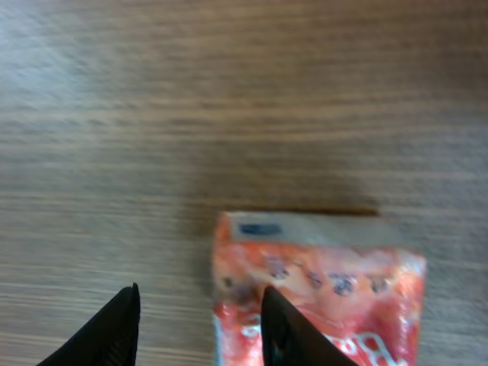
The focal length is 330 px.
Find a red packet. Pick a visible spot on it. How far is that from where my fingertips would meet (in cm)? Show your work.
Where the fingertips would meet: at (199, 303), depth ≈ 9.5 cm
Red packet: at (326, 257), depth ≈ 8.6 cm
Forward = object depth - fingertip depth = 8.6 - 9.5 = -0.9 cm
Right of the fingertips ≈ 3.3 cm
Down from the fingertips ≈ -1.5 cm
Distance = sqrt(forward^2 + right^2 + down^2) = sqrt((-0.9)^2 + 3.3^2 + (-1.5)^2) = 3.7 cm
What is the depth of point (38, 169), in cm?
11.7
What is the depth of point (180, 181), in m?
0.11
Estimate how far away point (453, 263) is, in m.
0.10
